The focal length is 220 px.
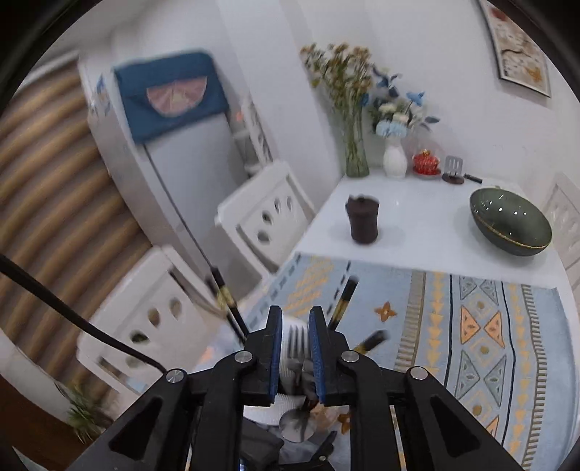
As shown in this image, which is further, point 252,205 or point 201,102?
point 201,102

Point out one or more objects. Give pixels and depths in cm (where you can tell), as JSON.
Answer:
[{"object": "dark lidded jar", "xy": [362, 223], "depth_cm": 46.3}, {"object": "dark green bowl", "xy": [511, 226]}, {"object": "spoon bowl", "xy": [293, 427], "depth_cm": 14.1}, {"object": "fridge", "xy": [188, 163], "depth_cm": 81.6}]

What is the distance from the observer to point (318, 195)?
0.840 metres

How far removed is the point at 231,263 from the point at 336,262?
759 millimetres

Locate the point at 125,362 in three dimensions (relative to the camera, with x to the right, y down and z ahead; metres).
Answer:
(-0.363, 0.232, 0.346)

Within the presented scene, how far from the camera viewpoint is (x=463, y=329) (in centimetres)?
27.6

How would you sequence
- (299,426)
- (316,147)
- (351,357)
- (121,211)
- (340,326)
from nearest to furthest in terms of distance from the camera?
(351,357), (299,426), (340,326), (316,147), (121,211)

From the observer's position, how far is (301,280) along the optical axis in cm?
46.8

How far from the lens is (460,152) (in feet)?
1.923

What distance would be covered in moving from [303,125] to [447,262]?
0.613 metres

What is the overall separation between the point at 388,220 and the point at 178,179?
2.618 feet

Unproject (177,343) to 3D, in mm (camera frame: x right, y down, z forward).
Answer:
(-271, 209, 455)

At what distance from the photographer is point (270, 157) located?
0.811m

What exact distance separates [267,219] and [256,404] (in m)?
0.579

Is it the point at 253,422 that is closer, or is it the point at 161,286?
the point at 253,422

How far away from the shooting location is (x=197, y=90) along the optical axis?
714 mm

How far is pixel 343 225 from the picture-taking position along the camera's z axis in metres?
0.586

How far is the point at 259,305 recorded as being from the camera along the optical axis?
44.0cm
